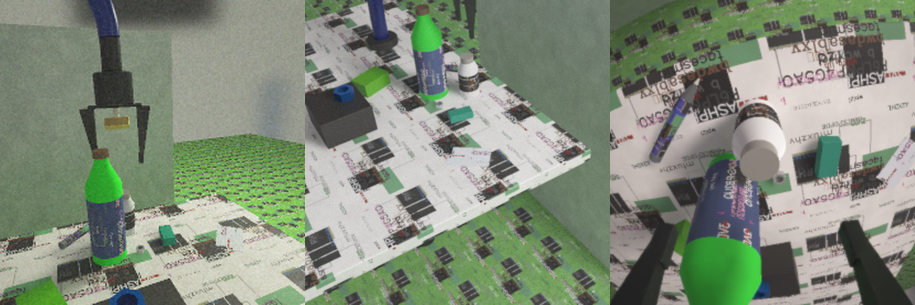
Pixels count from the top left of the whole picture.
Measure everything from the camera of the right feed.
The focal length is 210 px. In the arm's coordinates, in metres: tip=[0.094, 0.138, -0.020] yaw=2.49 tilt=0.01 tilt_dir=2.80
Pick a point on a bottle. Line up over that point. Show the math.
Bottle: at (758, 140)
Going straight down, the gripper lands at: (756, 162)
Error right in the image ≈ 0.002 m
Error up in the image ≈ 0.013 m
Image right, in the arm's axes = (cos(yaw), sin(yaw)) = (cos(2.49), sin(2.49)) = (-0.795, 0.606)
Image up, in the arm's axes = (-sin(yaw), cos(yaw)) = (-0.606, -0.795)
Move = error right × image right + error up × image up = 0.002 × (-0.795, 0.606) + 0.013 × (-0.606, -0.795) = (-0.009, -0.009) m
Target = tip + move = (0.094, 0.138) + (-0.009, -0.009) = (0.085, 0.129) m
Distance to move = √((-0.009)² + (-0.009)²) = 0.013 m
Lined up before the move (within 0.02 m)? 0.013 < 0.02, so yes
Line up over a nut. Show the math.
Nut: at (780, 179)
Going straight down, the gripper lands at: (756, 162)
Error right in the image ≈ 0.032 m
Error up in the image ≈ -0.089 m
Image right, in the arm's axes = (cos(yaw), sin(yaw)) = (cos(2.49), sin(2.49)) = (-0.795, 0.606)
Image up, in the arm's axes = (-sin(yaw), cos(yaw)) = (-0.606, -0.795)
Move = error right × image right + error up × image up = 0.032 × (-0.795, 0.606) + (-0.089) × (-0.606, -0.795) = (0.028, 0.090) m
Target = tip + move = (0.094, 0.138) + (0.028, 0.090) = (0.122, 0.228) m
Distance to move = √(0.028² + 0.090²) = 0.094 m
Lined up before the move (within 0.02 m)? 0.094 ≥ 0.02, so no
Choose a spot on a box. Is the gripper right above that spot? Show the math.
Box: at (779, 270)
Going straight down, the gripper lands at: (756, 162)
Error right in the image ≈ 0.034 m
Error up in the image ≈ -0.241 m
Image right, in the arm's axes = (cos(yaw), sin(yaw)) = (cos(2.49), sin(2.49)) = (-0.795, 0.606)
Image up, in the arm's axes = (-sin(yaw), cos(yaw)) = (-0.606, -0.795)
Move = error right × image right + error up × image up = 0.034 × (-0.795, 0.606) + (-0.241) × (-0.606, -0.795) = (0.119, 0.212) m
Target = tip + move = (0.094, 0.138) + (0.119, 0.212) = (0.213, 0.350) m
Distance to move = √(0.119² + 0.212²) = 0.243 m
Lined up (within 0.02 m)? 0.243 ≥ 0.02, so no
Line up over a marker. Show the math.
Marker: at (673, 123)
Going straight down, the gripper lands at: (756, 162)
Error right in the image ≈ -0.092 m
Error up in the image ≈ 0.002 m
Image right, in the arm's axes = (cos(yaw), sin(yaw)) = (cos(2.49), sin(2.49)) = (-0.795, 0.606)
Image up, in the arm's axes = (-sin(yaw), cos(yaw)) = (-0.606, -0.795)
Move = error right × image right + error up × image up = -0.092 × (-0.795, 0.606) + 0.002 × (-0.606, -0.795) = (0.072, -0.057) m
Target = tip + move = (0.094, 0.138) + (0.072, -0.057) = (0.166, 0.081) m
Distance to move = √(0.072² + (-0.057)²) = 0.092 m
Lined up before the move (within 0.02 m)? 0.092 ≥ 0.02, so no
